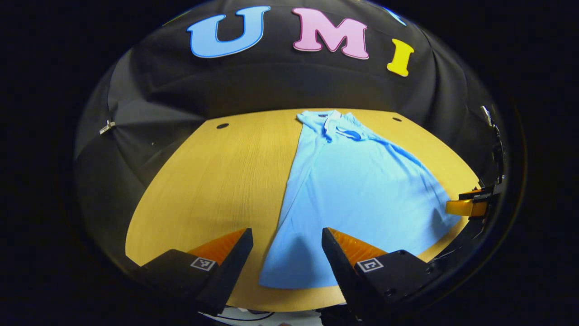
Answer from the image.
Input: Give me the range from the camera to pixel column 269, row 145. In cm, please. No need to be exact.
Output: 36
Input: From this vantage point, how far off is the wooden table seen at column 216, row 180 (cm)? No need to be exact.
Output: 26
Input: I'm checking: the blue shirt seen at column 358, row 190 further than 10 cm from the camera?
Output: Yes
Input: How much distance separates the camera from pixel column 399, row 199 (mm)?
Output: 203
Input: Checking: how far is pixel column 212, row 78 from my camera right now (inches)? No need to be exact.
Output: 16
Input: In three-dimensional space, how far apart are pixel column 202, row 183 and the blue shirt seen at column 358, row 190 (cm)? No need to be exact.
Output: 29
